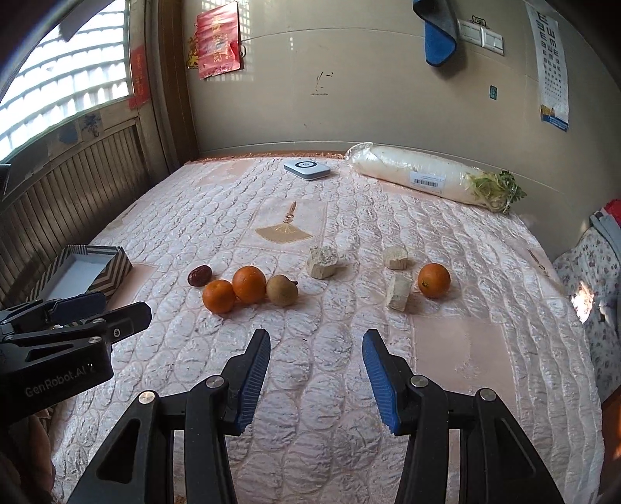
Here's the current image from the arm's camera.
Point x=212, y=205 has a depth from the camera of 14.5 inches.
In this image, the depth of point x=239, y=461 is roughly 4.7 inches.
In this image, the depth of point x=216, y=192 is roughly 16.1 inches.
The distance between the camera and point x=345, y=274 comes out to 9.5 inches.
Weighing point x=211, y=152 against point x=425, y=391 for camera distance, the nearer is point x=425, y=391.
